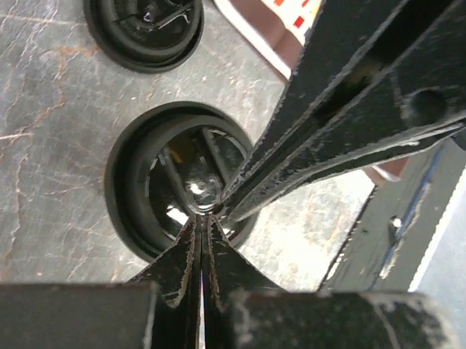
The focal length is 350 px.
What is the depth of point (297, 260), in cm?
33.8
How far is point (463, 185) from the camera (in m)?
0.446
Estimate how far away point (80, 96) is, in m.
0.250
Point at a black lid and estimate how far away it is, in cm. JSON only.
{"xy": [144, 8], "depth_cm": 25.1}
